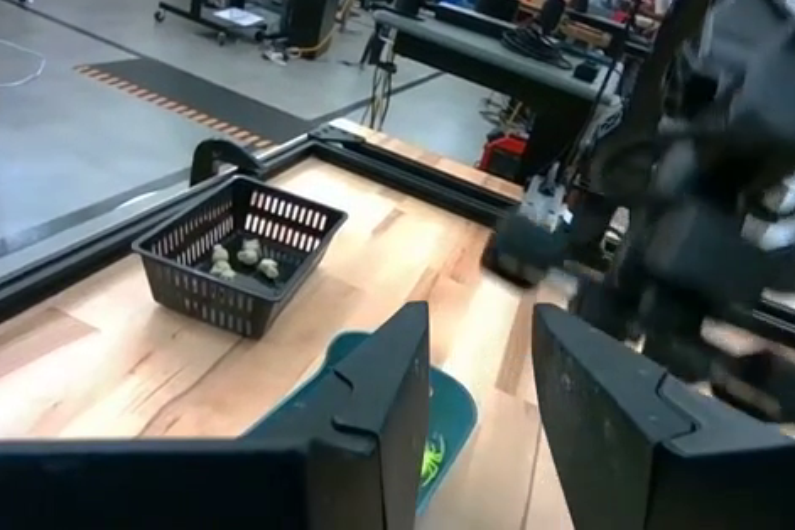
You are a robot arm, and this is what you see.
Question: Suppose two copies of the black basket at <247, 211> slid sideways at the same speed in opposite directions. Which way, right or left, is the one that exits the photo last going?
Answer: Right

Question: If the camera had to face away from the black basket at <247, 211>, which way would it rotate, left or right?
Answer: Right

